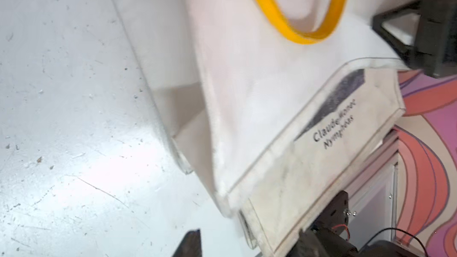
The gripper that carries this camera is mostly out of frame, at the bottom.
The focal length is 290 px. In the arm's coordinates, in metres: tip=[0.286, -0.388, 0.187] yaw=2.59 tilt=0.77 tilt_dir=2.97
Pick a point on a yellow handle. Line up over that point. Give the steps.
Yellow handle: at (327, 27)
Spot straight below the gripper: (100, 120)
Error right in the picture ≈ 0.187 m
Error up in the picture ≈ 0.063 m
Picture right, in the arm's axes = (cos(yaw), sin(yaw)) = (cos(2.59), sin(2.59)) = (-0.852, 0.524)
Picture up, in the arm's axes = (-sin(yaw), cos(yaw)) = (-0.524, -0.852)
Move = error right × picture right + error up × picture up = 0.187 × (-0.852, 0.524) + 0.063 × (-0.524, -0.852) = (-0.192, 0.044) m
Goal = tip + move = (0.286, -0.388) + (-0.192, 0.044) = (0.094, -0.344) m
Length of the move = √((-0.192)² + 0.044²) = 0.197 m
Lined up to begin with (within 0.02 m)? 0.197 ≥ 0.02, so no
